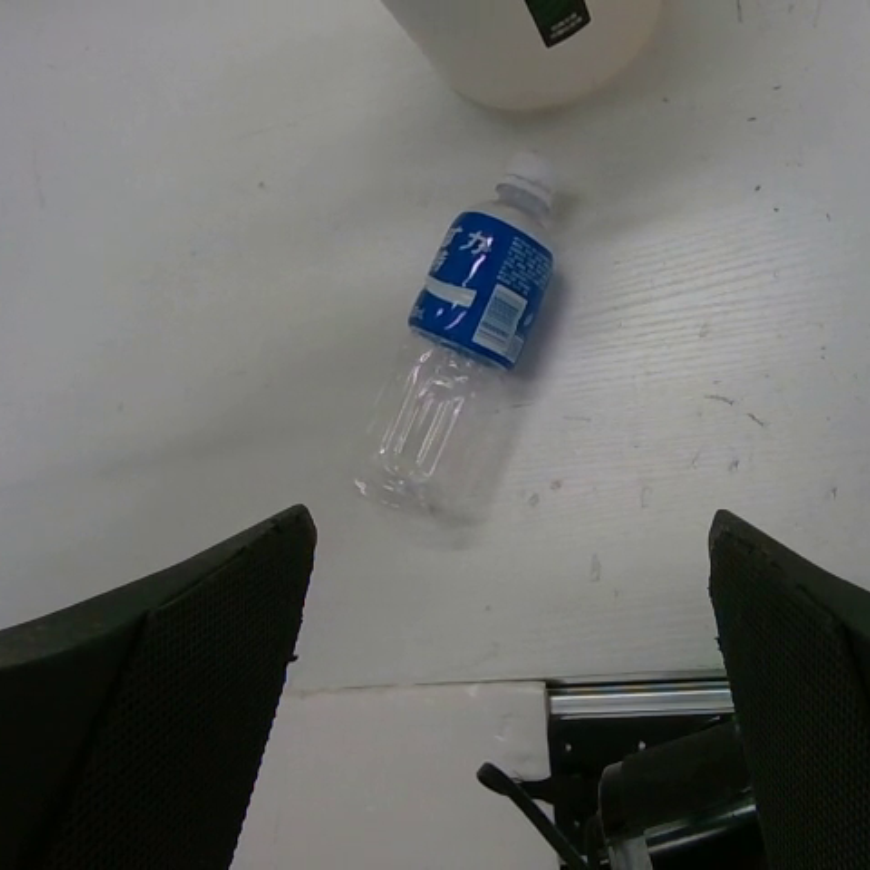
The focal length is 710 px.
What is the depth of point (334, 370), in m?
0.458
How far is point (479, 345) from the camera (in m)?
0.371
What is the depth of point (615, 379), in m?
0.404
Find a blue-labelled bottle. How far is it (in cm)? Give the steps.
Position in the image: (439, 434)
Endpoints: (416, 509), (528, 153)
Size in pixels = sqrt((528 - 416)^2 + (509 - 153)^2) = 373 px
Physical size ≈ 21.5 cm
Depth = focal length * physical size / size in pixels = 710 * 21.5 / 373 = 40.9 cm
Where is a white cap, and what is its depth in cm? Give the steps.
Position in the image: (528, 171)
Endpoints: (507, 163), (554, 186)
Size in pixels = sqrt((554 - 507)^2 + (186 - 163)^2) = 52 px
Physical size ≈ 2.9 cm
Depth = focal length * physical size / size in pixels = 710 * 2.9 / 52 = 39.6 cm
